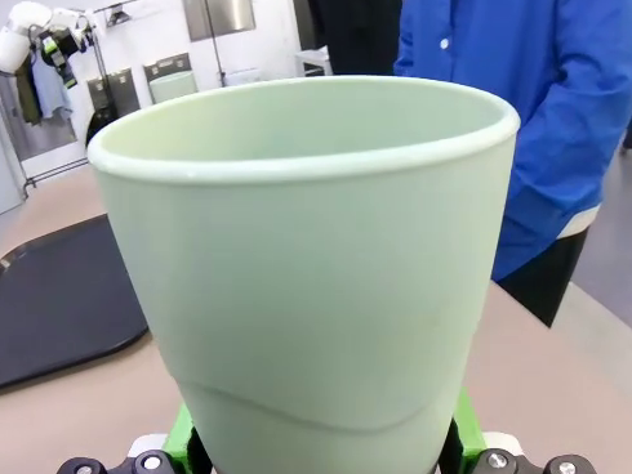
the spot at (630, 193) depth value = 2.42 m
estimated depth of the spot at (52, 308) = 0.47 m
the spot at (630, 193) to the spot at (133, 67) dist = 3.90 m
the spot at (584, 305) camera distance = 1.63 m
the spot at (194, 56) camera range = 3.82 m
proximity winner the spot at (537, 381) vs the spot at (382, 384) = The spot at (382, 384)
